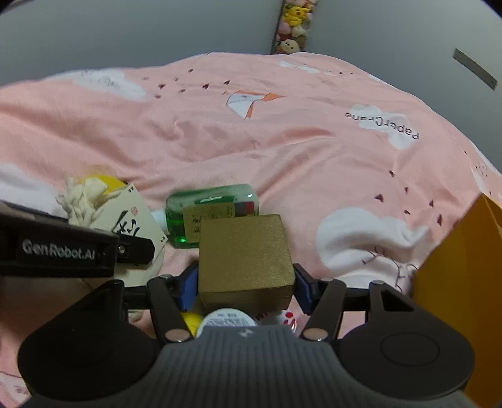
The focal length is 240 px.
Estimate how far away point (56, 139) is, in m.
0.179
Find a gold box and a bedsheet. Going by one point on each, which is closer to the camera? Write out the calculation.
Gold box: pixel (246, 272), depth: about 12.0 cm
Bedsheet: pixel (366, 176), depth: about 24.5 cm
Compare the depths: 12.0 < 24.5
Answer: gold box
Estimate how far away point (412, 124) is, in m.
0.398
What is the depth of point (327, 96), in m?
0.475
